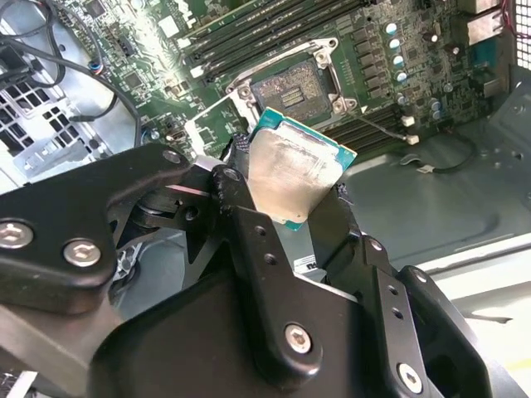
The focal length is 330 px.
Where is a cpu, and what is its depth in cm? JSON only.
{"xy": [294, 170], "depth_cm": 14.4}
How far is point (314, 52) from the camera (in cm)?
26.9
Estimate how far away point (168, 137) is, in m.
0.308
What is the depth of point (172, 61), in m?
0.279
